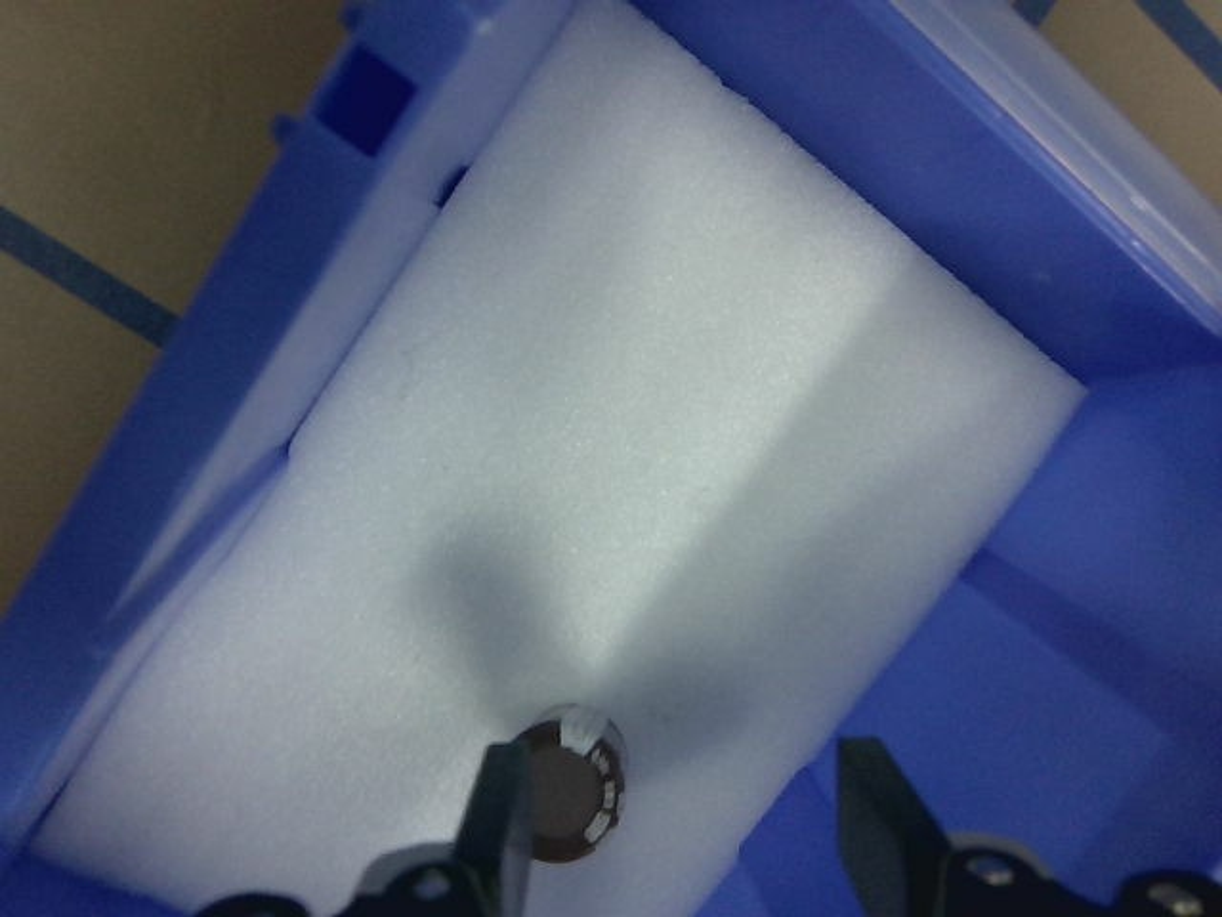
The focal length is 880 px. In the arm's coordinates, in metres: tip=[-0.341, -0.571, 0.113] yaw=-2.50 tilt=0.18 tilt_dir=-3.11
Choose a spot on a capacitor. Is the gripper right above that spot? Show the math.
Capacitor: pixel (573, 784)
Spot straight below the gripper: (610, 605)
Gap right in the picture: about -0.021 m
Gap up in the picture: about 0.013 m, ignoring height (the point only appears below the landing spot because of the viewpoint)
Picture right, in the arm's axes = (cos(yaw), sin(yaw)) = (cos(-2.50), sin(-2.50)) = (-0.801, -0.598)
Picture up, in the arm's axes = (-sin(yaw), cos(yaw)) = (0.598, -0.801)
Move = gap right * picture right + gap up * picture up = -0.021 * (-0.801, -0.598) + 0.013 * (0.598, -0.801) = (0.025, 0.002) m
New position = tip + move = (-0.341, -0.571) + (0.025, 0.002) = (-0.316, -0.569) m
Distance to move = sqrt(0.025^2 + 0.002^2) = 0.025 m
Lined up (within 0.02 m)? 0.025 >= 0.02, so no
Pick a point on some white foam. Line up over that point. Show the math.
White foam: pixel (631, 478)
Spot straight below the gripper: (610, 605)
Gap right in the picture: about 0.006 m
Gap up in the picture: about 0.037 m
Picture right, in the arm's axes = (cos(yaw), sin(yaw)) = (cos(-2.50), sin(-2.50)) = (-0.801, -0.598)
Picture up, in the arm's axes = (-sin(yaw), cos(yaw)) = (0.598, -0.801)
Move = gap right * picture right + gap up * picture up = 0.006 * (-0.801, -0.598) + 0.037 * (0.598, -0.801) = (0.017, -0.033) m
New position = tip + move = (-0.341, -0.571) + (0.017, -0.033) = (-0.324, -0.604) m
Distance to move = sqrt(0.017^2 + (-0.033)^2) = 0.037 m
Lined up to begin with (within 0.02 m)? 0.037 >= 0.02, so no
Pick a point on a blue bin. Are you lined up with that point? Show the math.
Blue bin: pixel (1070, 230)
Spot straight below the gripper: (610, 605)
Gap right in the picture: about 0.098 m
Gap up in the picture: about 0.099 m
Picture right, in the arm's axes = (cos(yaw), sin(yaw)) = (cos(-2.50), sin(-2.50)) = (-0.801, -0.598)
Picture up, in the arm's axes = (-sin(yaw), cos(yaw)) = (0.598, -0.801)
Move = gap right * picture right + gap up * picture up = 0.098 * (-0.801, -0.598) + 0.099 * (0.598, -0.801) = (-0.019, -0.138) m
New position = tip + move = (-0.341, -0.571) + (-0.019, -0.138) = (-0.360, -0.709) m
Distance to move = sqrt((-0.019)^2 + (-0.138)^2) = 0.139 m
Lined up (within 0.02 m)? 0.139 >= 0.02, so no
